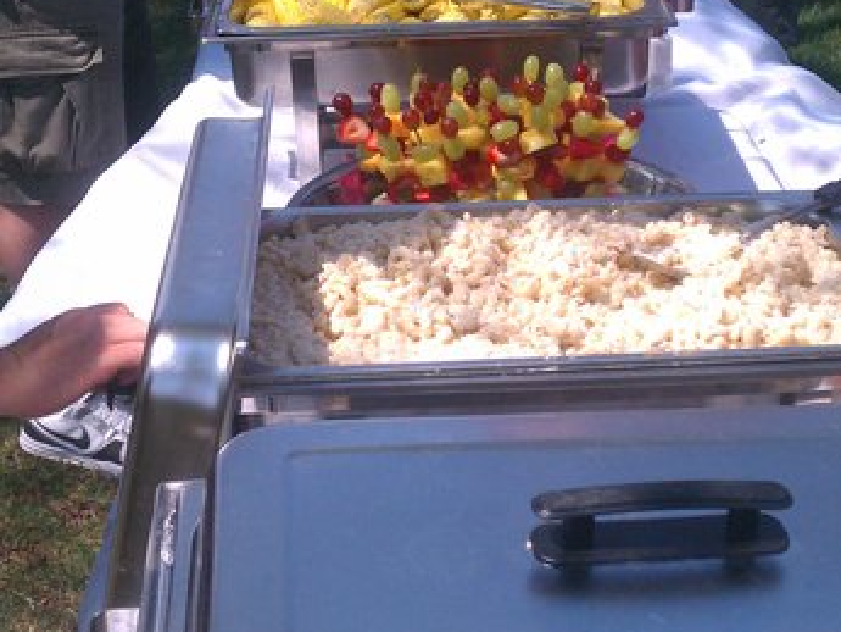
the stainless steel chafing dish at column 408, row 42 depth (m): 2.85
